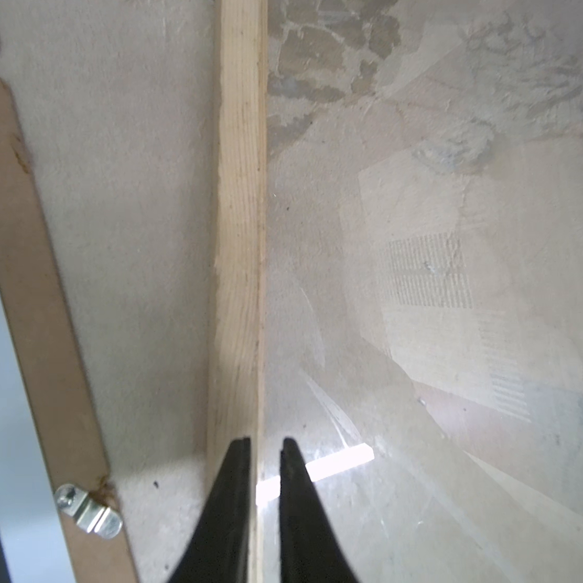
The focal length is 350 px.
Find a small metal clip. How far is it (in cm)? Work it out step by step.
Pixel: (96, 518)
Endpoints: (55, 491), (118, 533)
Span in the image = √((118 - 55)² + (533 - 491)²) = 76 px
True span ≈ 2.4 cm
Depth = focal length × true span / span in the image = 350 × 2.4 / 76 = 11.1 cm
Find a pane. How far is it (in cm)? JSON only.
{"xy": [509, 295], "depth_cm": 16.3}
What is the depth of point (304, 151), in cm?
14.3
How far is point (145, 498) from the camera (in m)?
0.120
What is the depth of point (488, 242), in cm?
16.2
